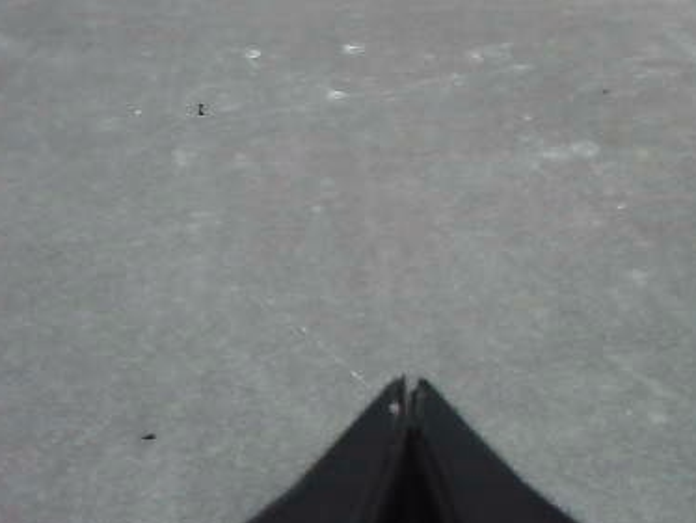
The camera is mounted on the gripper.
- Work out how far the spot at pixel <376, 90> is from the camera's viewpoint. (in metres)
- 0.492 m, roughly.
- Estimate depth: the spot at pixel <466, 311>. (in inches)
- It's about 12.7 in away.
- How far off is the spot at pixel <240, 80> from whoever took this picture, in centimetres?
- Looks like 50.6 cm.
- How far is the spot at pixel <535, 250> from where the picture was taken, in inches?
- Its depth is about 14.0 in.
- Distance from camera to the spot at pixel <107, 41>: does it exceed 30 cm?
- Yes.
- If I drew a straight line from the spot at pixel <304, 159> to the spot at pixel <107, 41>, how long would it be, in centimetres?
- About 21.2 cm, straight-line.
